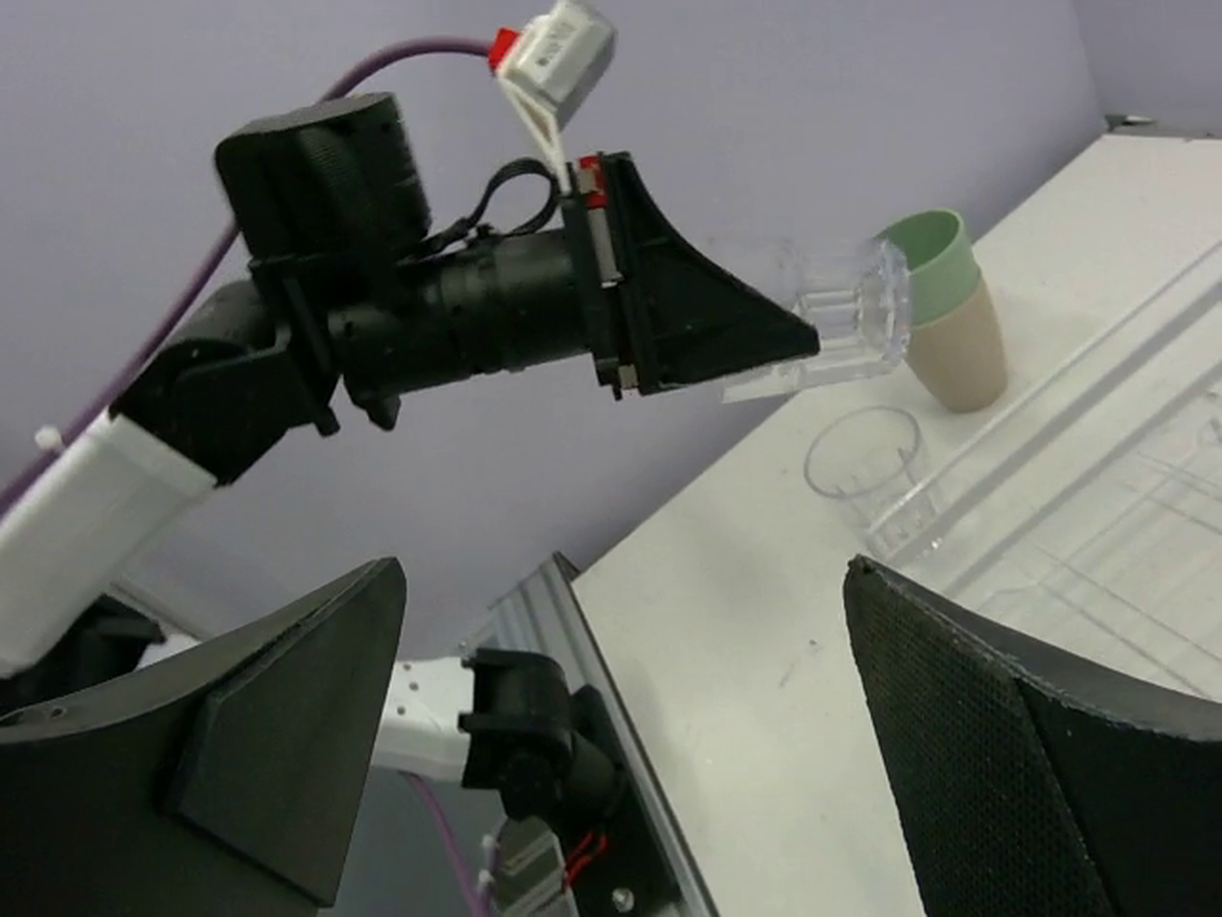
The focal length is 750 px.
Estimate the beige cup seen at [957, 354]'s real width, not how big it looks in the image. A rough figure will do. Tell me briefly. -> Approximately 0.07 m.
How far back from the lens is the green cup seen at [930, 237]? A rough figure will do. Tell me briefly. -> About 0.55 m.
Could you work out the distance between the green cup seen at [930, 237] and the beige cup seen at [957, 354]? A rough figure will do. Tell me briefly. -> About 0.09 m.
